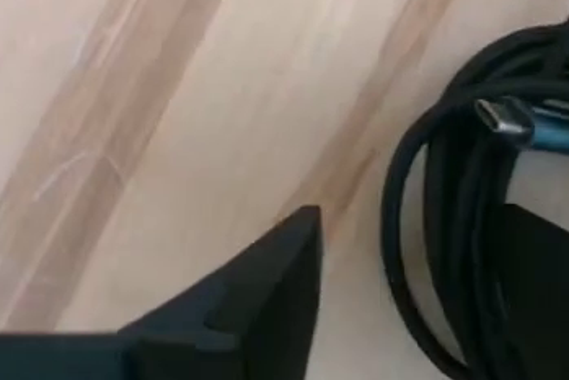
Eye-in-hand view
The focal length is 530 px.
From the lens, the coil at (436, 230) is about 4.3 inches away.
